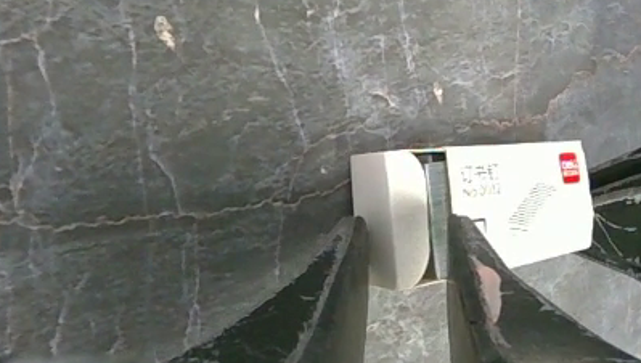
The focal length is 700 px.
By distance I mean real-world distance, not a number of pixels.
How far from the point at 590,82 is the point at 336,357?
0.152 metres

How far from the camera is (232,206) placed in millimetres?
139

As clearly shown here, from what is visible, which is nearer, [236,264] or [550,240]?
[236,264]

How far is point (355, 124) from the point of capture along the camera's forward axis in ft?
0.511

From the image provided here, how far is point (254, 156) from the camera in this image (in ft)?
0.462

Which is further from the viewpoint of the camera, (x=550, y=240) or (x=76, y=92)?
(x=550, y=240)

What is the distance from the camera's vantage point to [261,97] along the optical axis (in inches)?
5.49

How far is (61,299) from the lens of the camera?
0.121 meters

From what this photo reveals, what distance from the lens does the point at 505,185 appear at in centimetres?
16.1

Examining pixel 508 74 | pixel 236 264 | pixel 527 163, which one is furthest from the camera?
pixel 508 74

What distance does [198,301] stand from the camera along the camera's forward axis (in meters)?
0.138

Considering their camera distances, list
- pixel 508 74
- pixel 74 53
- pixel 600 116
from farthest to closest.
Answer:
pixel 600 116 → pixel 508 74 → pixel 74 53

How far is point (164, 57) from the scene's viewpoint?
12.6cm

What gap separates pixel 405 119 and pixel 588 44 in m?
0.086

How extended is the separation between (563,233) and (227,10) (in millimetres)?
100

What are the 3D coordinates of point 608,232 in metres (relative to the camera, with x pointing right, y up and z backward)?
(0.081, -0.014, -0.187)

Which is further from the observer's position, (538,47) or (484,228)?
(538,47)

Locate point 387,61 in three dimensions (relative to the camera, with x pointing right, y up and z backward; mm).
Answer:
(16, 28, -159)

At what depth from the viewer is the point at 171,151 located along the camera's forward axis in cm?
12.9

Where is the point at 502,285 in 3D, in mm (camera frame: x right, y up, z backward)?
(27, -16, -103)

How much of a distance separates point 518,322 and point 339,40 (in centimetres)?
8.1

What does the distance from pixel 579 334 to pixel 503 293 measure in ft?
0.053

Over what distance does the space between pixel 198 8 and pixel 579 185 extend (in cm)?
10.7
